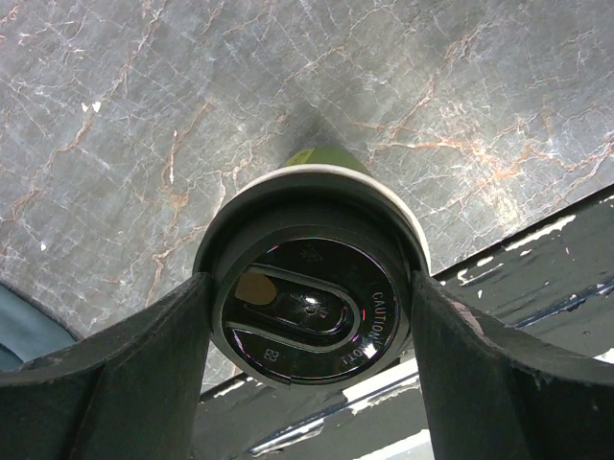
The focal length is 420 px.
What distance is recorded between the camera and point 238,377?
0.326m

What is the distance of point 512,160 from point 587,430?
22.7cm

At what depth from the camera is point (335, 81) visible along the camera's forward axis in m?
0.239

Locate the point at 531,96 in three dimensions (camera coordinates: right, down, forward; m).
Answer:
(0.130, -0.077, 0.235)

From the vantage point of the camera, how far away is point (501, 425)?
0.247ft

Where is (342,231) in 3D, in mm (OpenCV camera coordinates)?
(11, 0, 129)

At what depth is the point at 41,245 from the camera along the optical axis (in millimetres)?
292

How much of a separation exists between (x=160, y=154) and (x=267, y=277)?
15.8 cm

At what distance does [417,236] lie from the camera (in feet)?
0.491

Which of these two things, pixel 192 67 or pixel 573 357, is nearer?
pixel 573 357

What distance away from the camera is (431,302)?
0.120 metres

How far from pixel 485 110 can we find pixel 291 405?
0.847ft

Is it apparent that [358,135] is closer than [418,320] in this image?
No

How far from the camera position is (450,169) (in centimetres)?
25.4

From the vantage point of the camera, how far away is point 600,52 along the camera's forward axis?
0.224 meters

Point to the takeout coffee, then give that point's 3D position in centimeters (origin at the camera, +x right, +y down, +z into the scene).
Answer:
[316,316], at (0.3, 3.1, 14.6)

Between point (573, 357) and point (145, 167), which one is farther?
point (145, 167)

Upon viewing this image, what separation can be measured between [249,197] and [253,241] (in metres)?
0.017
